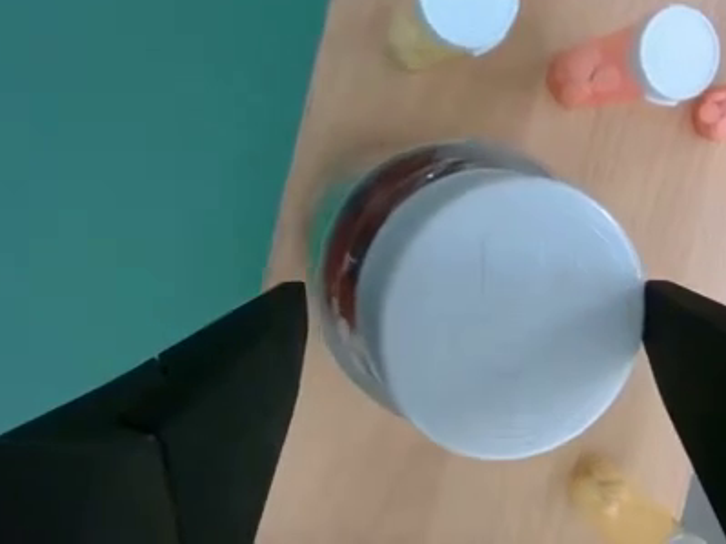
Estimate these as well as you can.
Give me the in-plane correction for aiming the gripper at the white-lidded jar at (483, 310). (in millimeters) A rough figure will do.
3 millimetres to the left / 9 millimetres up
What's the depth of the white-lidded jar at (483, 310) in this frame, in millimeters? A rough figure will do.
93 millimetres
